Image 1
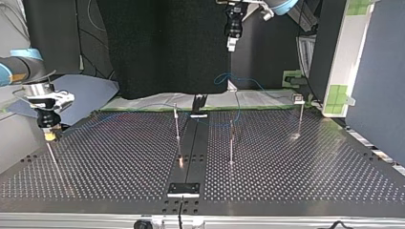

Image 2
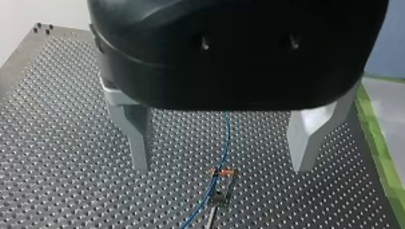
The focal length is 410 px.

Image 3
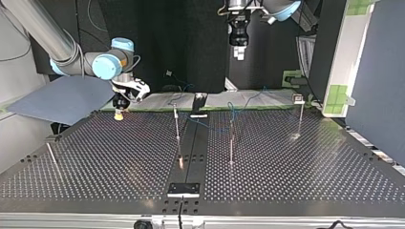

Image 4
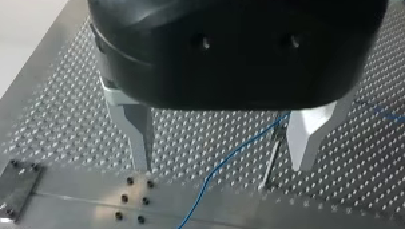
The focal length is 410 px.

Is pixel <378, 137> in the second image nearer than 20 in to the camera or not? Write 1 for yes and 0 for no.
0
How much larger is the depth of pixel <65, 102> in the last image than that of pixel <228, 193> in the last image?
approximately 4.3 in
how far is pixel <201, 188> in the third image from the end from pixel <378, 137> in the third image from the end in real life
approximately 17.4 in
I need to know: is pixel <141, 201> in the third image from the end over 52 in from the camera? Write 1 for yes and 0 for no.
0
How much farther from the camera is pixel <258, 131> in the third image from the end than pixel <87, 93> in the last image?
4.9 in
